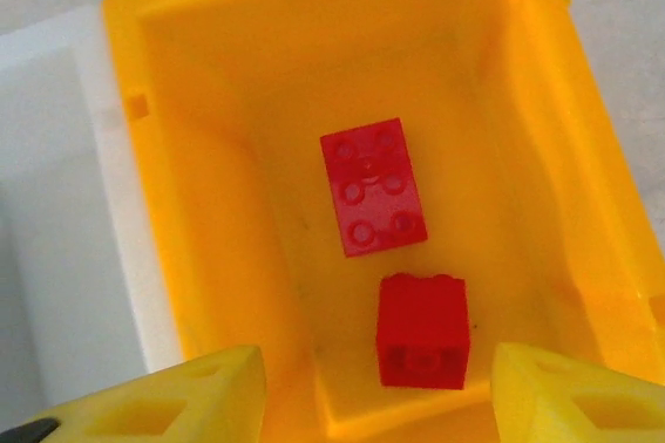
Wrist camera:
From the image, the width of the red lego seen at (423, 315) is estimated at 3 cm.
The estimated distance from the yellow-orange container seen at (426, 18) to the red lego seen at (423, 315) is 11 cm.
Measured from the camera, the yellow-orange container is 17 cm away.
The camera is separated from the red lego seen at (423, 315) by 16 cm.
